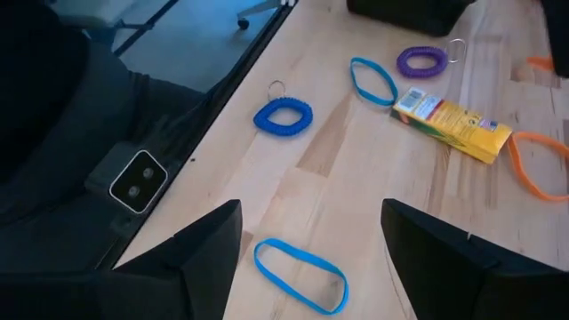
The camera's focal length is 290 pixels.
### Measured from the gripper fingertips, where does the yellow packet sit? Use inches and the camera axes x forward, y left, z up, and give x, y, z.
(5.8, -5.2, 2.0)

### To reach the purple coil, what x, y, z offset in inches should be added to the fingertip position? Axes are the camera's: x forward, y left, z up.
(8.3, -5.8, 5.4)

